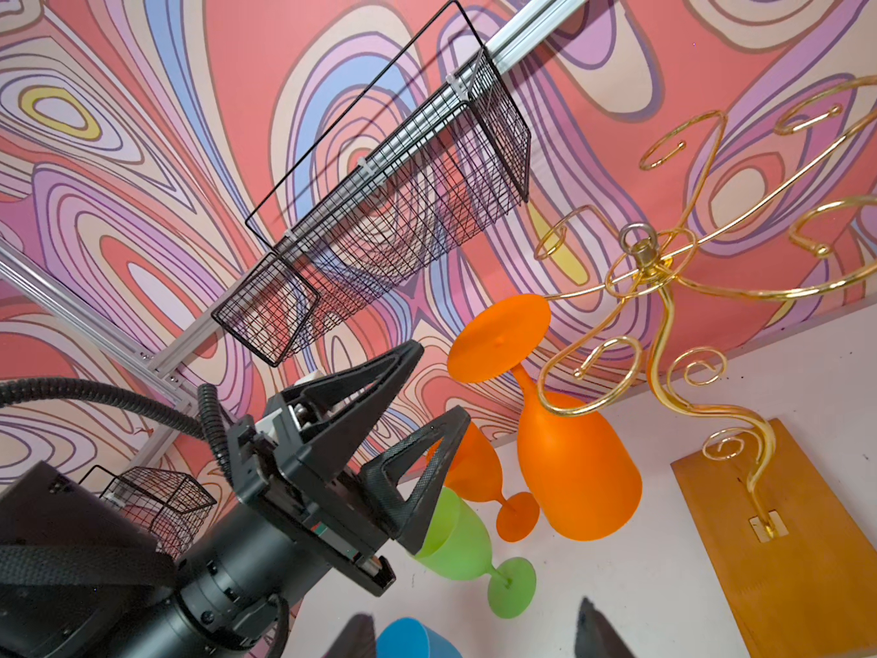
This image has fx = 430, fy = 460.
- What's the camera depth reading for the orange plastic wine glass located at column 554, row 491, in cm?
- 32.8 centimeters
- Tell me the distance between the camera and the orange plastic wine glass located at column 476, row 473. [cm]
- 55.0 centimeters
